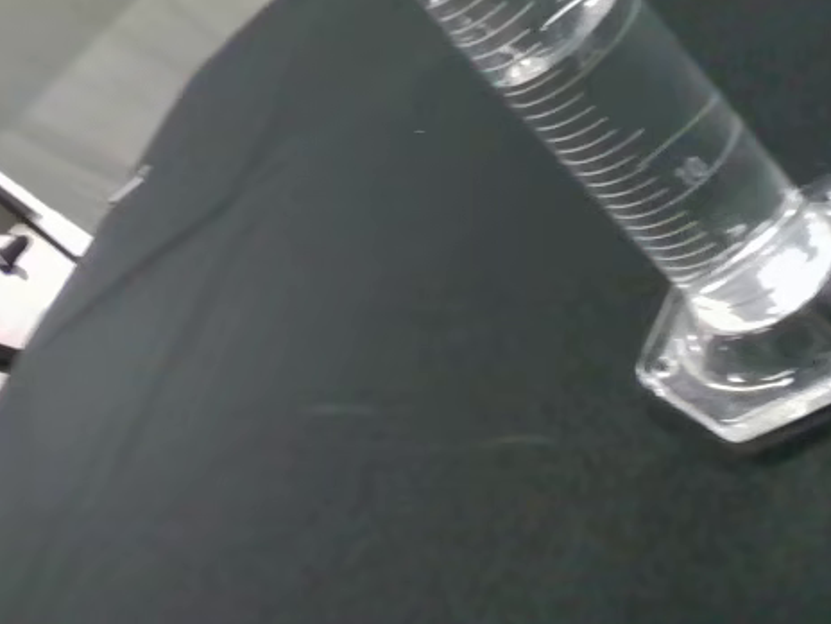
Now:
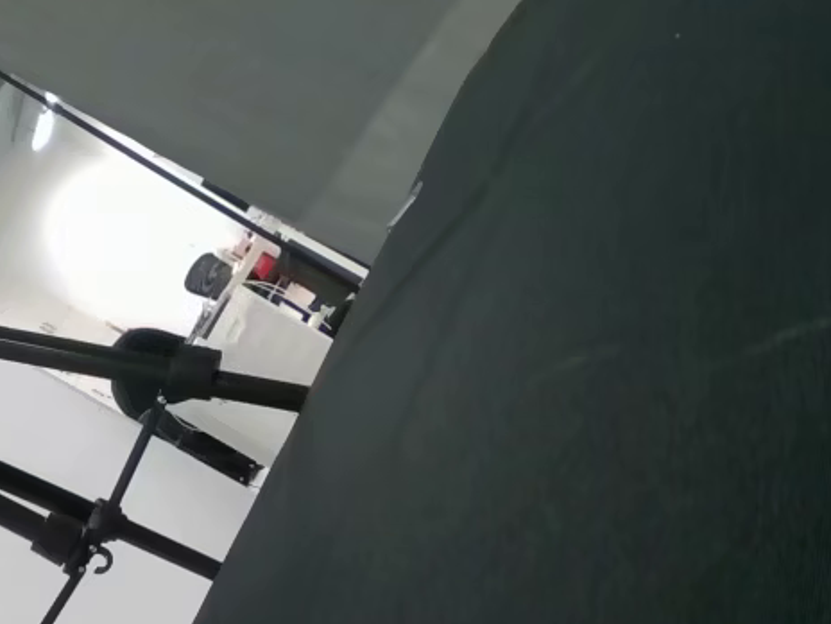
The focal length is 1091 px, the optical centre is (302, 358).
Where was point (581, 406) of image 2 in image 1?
[329, 453]
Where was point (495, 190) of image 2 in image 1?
[236, 211]
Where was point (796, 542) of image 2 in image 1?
[505, 606]
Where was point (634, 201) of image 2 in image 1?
[379, 278]
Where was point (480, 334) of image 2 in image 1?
[225, 355]
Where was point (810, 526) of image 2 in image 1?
[516, 596]
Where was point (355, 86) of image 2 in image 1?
[65, 26]
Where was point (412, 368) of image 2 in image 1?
[149, 367]
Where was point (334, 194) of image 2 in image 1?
[27, 130]
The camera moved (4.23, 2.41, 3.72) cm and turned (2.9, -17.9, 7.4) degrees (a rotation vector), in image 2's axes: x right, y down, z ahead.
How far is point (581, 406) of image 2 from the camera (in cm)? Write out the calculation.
Same point in image 1: (329, 453)
Lens distortion: small
Without the rotation = (329, 453) rotated by (-2.9, 17.9, -7.4) degrees = (702, 489)
Parallax in x = 702 - 581 = 121 px
Pixels from centre = 702 - 302 = 400 px
Depth = (focal length · move right - pixels from centre · move ahead) / parallax = (1091 · 4.23 - 400 · 3.72) / 121 = (4614.93 - 1488) / 121 = 3126.93 / 121 = 25.8 cm
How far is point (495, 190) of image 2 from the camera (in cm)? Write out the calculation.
Same point in image 1: (236, 211)
Lens distortion: small
Without the rotation = (236, 211) rotated by (-2.9, 17.9, -7.4) degrees = (566, 251)
Parallax in x = 566 - 495 = 71 px
Pixels from centre = 566 - 302 = 264 px
Depth = (focal length · move right - pixels from centre · move ahead) / parallax = (1091 · 4.23 - 264 · 3.72) / 71 = (4614.93 - 982.08) / 71 = 3632.85 / 71 = 51.2 cm
